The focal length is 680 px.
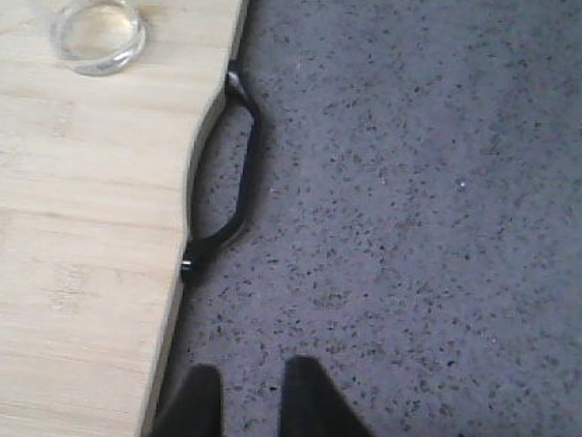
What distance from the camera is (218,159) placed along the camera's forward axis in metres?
0.319

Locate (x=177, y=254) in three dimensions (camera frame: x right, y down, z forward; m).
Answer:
(-0.046, 0.015, 0.277)

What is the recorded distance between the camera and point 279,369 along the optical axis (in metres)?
0.272

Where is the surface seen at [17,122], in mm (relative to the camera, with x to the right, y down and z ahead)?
(-126, -44, 310)

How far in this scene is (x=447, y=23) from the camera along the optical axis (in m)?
0.355

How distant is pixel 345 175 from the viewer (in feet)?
1.030

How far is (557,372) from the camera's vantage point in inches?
10.67

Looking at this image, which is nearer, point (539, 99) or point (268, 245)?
point (268, 245)

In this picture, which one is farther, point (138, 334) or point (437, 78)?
point (437, 78)

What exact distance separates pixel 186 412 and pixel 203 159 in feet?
0.764

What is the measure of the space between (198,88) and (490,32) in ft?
0.492

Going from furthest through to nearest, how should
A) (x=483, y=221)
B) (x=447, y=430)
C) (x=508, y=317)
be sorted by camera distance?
(x=483, y=221) > (x=508, y=317) > (x=447, y=430)

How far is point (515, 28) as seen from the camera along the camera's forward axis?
0.352m

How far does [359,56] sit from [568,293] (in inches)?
5.88

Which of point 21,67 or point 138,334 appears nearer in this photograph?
point 138,334

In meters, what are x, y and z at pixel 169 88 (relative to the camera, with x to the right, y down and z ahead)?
(-0.057, -0.061, 0.317)

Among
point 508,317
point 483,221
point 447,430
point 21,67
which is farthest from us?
point 21,67

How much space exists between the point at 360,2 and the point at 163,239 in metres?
0.172

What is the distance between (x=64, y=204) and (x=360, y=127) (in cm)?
14.0

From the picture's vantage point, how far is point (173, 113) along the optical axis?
0.311m

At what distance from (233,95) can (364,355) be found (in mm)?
138

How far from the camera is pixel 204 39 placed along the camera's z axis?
13.02 inches

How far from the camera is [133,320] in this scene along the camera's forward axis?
0.865 feet
